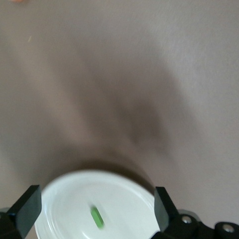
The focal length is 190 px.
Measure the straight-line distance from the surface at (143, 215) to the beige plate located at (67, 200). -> Approx. 0.110 metres.
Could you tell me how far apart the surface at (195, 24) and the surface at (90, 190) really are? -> Approx. 0.238 metres.
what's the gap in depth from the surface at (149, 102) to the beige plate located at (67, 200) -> Approx. 0.048 metres.
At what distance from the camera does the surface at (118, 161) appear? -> Approx. 0.252 metres.
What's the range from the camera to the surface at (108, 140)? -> Approx. 0.247 metres.
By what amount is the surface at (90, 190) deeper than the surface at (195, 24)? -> Approx. 0.066 metres.
